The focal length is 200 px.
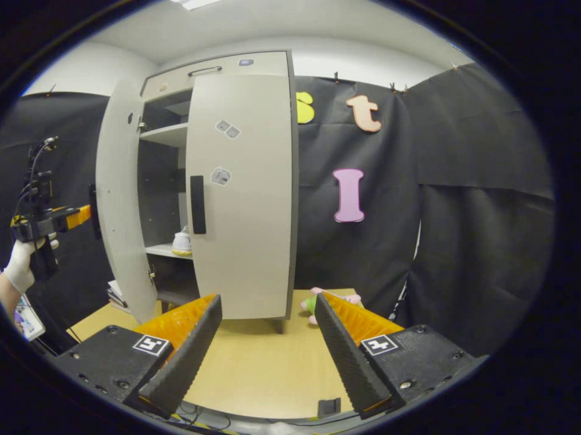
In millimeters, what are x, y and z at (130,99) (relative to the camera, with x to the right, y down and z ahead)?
(-488, -445, 338)

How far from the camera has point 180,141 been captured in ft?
2.03

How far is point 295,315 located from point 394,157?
1073 mm

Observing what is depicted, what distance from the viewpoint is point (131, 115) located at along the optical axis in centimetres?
37.4

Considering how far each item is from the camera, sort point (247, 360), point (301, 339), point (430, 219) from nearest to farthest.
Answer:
point (247, 360), point (301, 339), point (430, 219)

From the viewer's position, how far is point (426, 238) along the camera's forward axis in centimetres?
94.6

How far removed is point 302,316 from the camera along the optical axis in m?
0.68

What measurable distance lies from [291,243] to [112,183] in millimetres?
550

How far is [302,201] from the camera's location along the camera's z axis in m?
1.04

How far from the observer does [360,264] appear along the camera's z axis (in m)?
1.09

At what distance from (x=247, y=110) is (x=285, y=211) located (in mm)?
315

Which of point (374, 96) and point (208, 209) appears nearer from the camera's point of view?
point (208, 209)

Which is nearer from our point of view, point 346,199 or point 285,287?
point 285,287

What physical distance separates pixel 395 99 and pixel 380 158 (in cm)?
56.3

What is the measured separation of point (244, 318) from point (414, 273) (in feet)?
3.60

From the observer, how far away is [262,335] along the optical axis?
546 millimetres

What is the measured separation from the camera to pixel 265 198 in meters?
0.47

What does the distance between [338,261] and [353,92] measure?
1206mm

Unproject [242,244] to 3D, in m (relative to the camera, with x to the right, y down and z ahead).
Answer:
(-0.122, 0.080, 0.482)

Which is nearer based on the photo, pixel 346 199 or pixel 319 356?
pixel 319 356

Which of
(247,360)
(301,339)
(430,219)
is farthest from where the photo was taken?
(430,219)

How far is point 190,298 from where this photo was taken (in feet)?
1.80

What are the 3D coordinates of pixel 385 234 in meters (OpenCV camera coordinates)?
(0.567, 0.111, 1.054)
